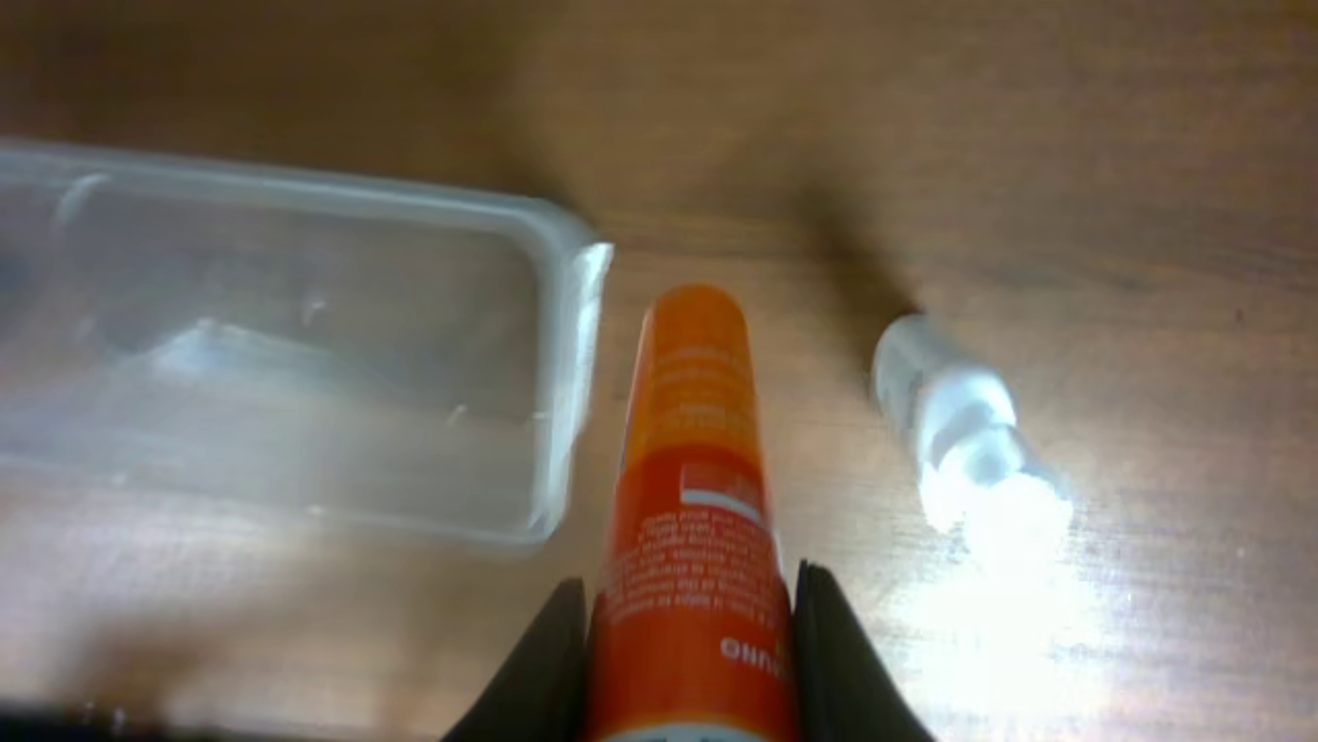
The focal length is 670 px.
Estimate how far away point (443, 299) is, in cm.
34.9
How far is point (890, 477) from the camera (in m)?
0.346
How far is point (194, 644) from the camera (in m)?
0.432
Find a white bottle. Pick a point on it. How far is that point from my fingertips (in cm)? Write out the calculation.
Where the fingertips would meet: at (651, 614), depth: about 9.5 cm
White bottle: at (991, 493), depth: about 20.6 cm
Ahead = object depth - fingertip depth = 20.6 - 9.5 = 11.1 cm
Right of the fingertips: about 10.5 cm
Down from the fingertips: about 0.4 cm
Distance = sqrt(ahead^2 + right^2 + down^2) = sqrt(11.1^2 + 10.5^2 + 0.4^2) = 15.3 cm
